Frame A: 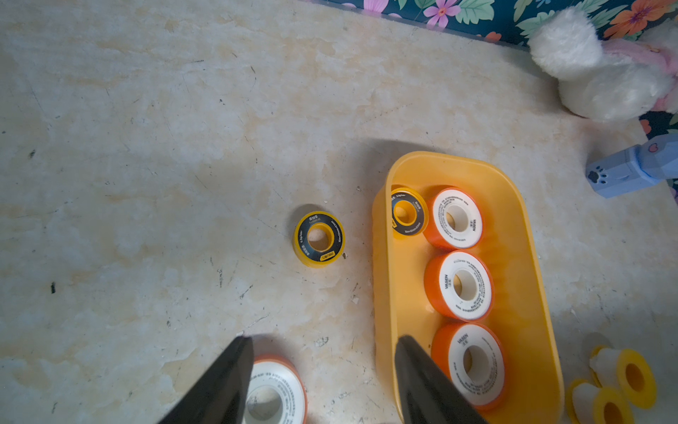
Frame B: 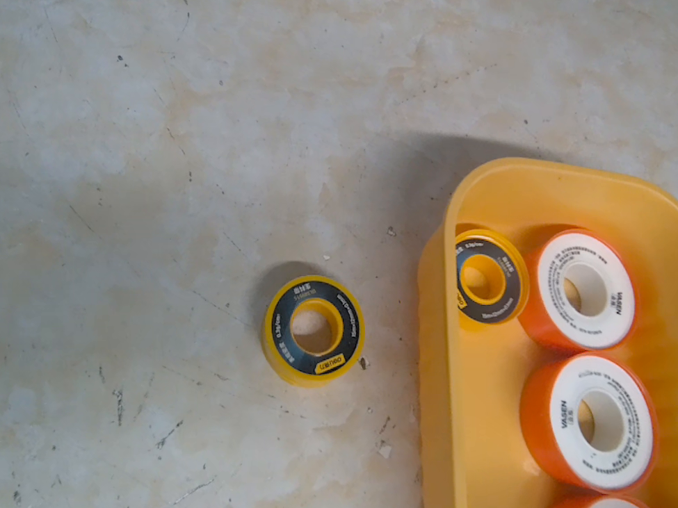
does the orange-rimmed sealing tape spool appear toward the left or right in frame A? Right
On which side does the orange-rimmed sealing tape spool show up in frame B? Right
